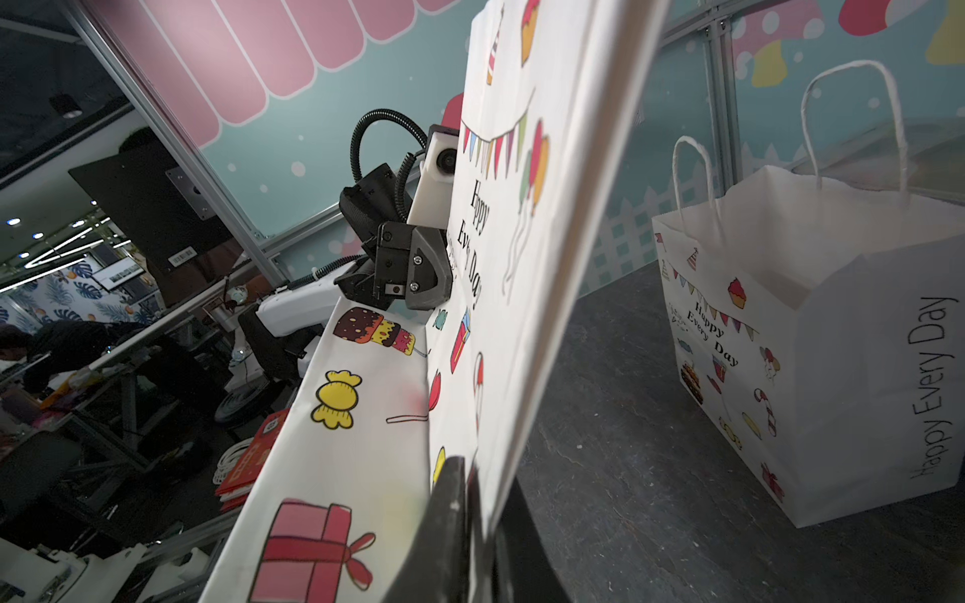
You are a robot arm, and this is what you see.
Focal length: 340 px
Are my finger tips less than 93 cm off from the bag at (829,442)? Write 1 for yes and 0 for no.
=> 1
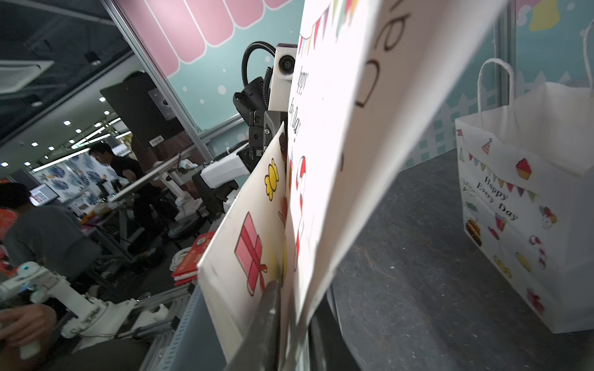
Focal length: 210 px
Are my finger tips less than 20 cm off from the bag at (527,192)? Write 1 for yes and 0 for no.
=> 0
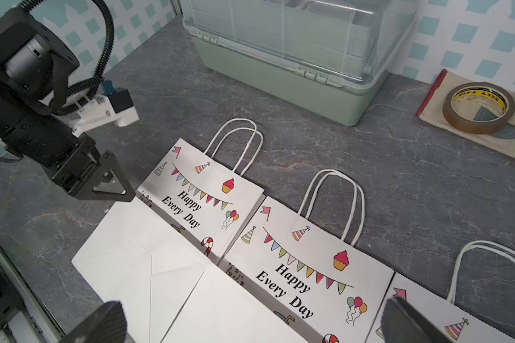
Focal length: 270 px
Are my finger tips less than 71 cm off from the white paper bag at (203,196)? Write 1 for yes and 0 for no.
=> 1
